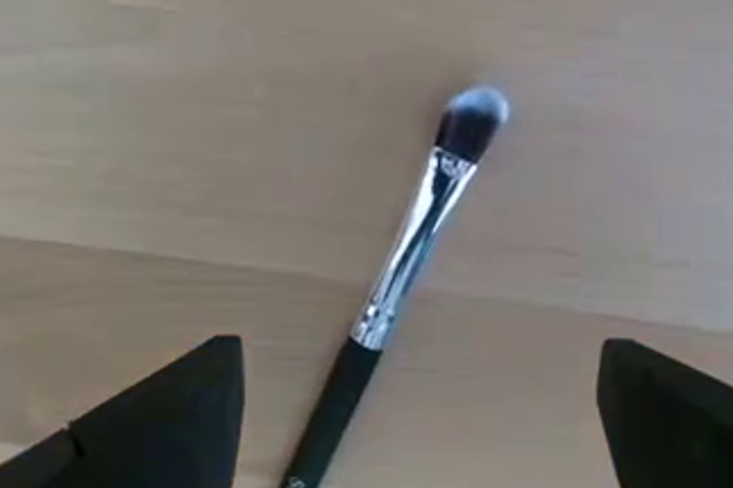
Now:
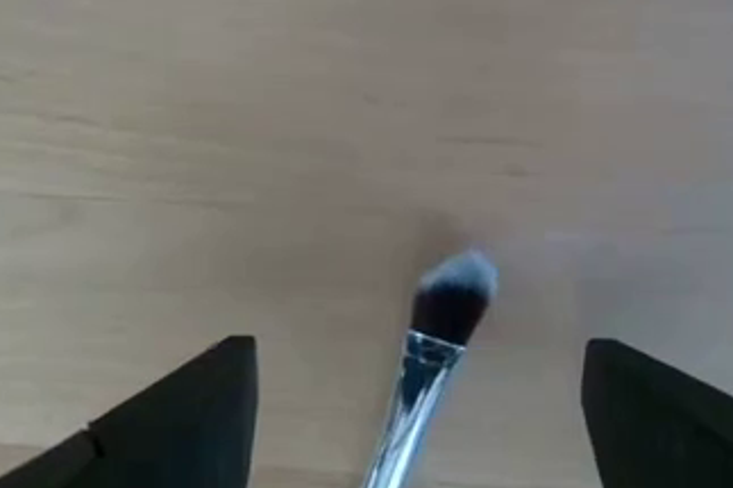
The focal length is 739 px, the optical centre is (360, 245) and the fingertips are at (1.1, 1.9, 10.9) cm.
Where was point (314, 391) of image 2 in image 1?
[332, 204]
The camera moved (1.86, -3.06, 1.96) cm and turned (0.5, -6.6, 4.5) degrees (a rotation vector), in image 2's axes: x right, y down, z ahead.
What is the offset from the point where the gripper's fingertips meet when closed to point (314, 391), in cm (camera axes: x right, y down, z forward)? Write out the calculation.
In image 1: (332, 204)
Lens distortion: small
With the camera's turn undone = (332, 204) rotated by (-0.5, 6.6, -4.5) degrees = (414, 209)
Shift in y = 209 - 391 = -182 px
Pixels from centre = 209 - 245 = -36 px
Depth = (focal length * move down - pixels from centre * move ahead) / shift = (739 * (-3.06) - (-36) * 1.96) / (-182) = (-2261.34 - (-70.56)) / (-182) = -2190.78 / (-182) = 12.0 cm
Right of the camera = (x - centre x) * depth / focal length = (314 - 360) * 12.0 / 739 = -0.7 cm
Down from the camera = (y - centre y) * depth / focal length = (391 - 245) * 12.0 / 739 = 2.4 cm
From the fingertips = (right, down, depth) - fingertips = (-0.7, 2.4, 12.0) - (1.1, 1.9, 10.9) = (-1.8, 0.5, 1.1) cm
Between the fingers? maybe
